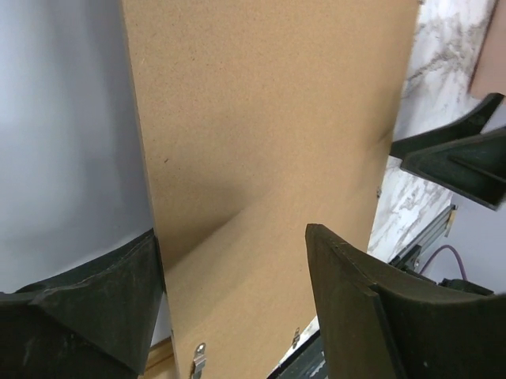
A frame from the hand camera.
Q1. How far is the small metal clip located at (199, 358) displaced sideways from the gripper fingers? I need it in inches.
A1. Left: 1.1 in.

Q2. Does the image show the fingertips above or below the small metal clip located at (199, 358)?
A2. Above.

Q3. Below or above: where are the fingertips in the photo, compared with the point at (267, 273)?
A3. Above.

